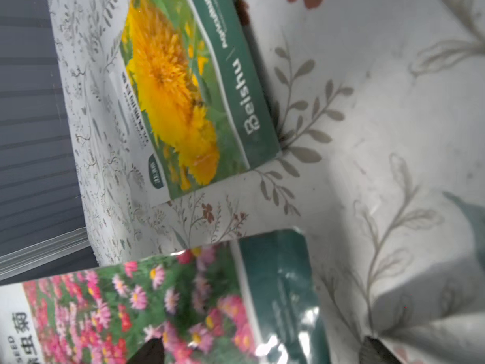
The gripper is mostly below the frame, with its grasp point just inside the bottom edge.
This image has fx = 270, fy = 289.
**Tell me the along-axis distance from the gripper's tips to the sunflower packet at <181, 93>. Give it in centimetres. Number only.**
9.7

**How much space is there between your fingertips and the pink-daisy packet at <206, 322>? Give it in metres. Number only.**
0.034

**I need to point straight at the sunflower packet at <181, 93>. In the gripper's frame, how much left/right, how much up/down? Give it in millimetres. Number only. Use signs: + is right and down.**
[-49, -72]

